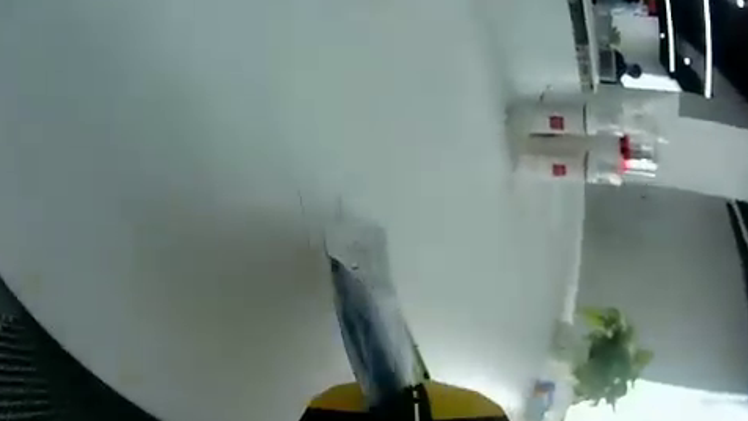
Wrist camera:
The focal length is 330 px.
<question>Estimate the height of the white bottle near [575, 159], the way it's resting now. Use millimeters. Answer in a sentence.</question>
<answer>In this pose, the height of the white bottle near [575, 159] is 115 millimeters.</answer>
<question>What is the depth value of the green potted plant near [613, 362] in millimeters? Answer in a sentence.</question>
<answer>The depth at the green potted plant near [613, 362] is 899 millimeters.</answer>
